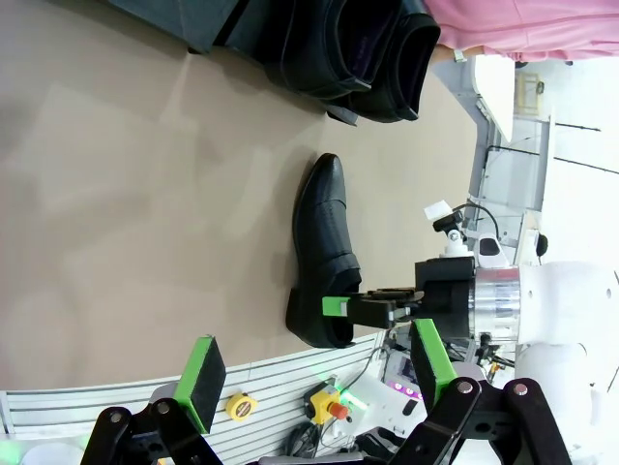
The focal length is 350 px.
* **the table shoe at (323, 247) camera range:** 18.2 inches
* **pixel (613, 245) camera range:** 103.9 inches
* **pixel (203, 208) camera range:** 15.0 inches
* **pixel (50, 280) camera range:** 10.4 inches
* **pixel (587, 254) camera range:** 111.3 inches
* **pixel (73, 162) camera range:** 10.4 inches
